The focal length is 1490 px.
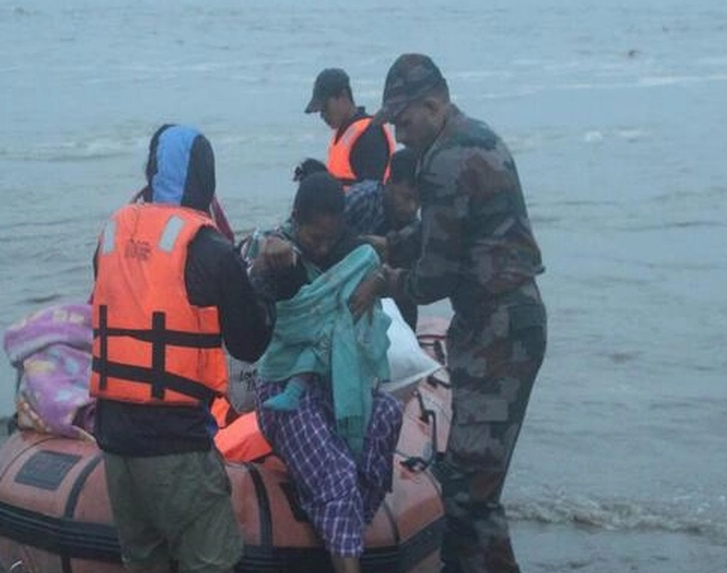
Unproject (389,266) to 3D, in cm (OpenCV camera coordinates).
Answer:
(9, -7, 532)

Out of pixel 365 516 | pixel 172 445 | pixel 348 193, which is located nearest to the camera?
pixel 172 445

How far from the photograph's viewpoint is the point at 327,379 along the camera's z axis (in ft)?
17.1

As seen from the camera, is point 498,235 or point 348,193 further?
point 348,193

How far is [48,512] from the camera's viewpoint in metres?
5.37

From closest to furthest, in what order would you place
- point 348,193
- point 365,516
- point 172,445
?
point 172,445
point 365,516
point 348,193

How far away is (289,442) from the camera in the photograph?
5.21 meters

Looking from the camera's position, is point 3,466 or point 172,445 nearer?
point 172,445

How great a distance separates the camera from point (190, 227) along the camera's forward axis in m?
4.50

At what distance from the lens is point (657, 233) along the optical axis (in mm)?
16308

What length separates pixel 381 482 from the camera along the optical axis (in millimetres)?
5356

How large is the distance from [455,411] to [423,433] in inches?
47.4

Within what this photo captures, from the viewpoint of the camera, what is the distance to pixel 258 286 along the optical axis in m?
5.08

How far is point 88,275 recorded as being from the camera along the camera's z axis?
14.0 meters

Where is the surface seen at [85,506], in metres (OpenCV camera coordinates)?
(-1.00, 0.79, 5.32)

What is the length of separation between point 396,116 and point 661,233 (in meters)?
11.7

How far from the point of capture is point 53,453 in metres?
5.68

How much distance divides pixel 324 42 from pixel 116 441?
4022cm

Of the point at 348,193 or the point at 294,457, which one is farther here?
the point at 348,193

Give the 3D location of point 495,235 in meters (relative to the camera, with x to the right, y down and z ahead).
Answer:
(0.44, -0.17, 4.94)

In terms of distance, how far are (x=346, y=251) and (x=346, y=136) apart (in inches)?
96.7

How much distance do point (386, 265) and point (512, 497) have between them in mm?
2802

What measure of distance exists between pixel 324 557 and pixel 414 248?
45.1 inches
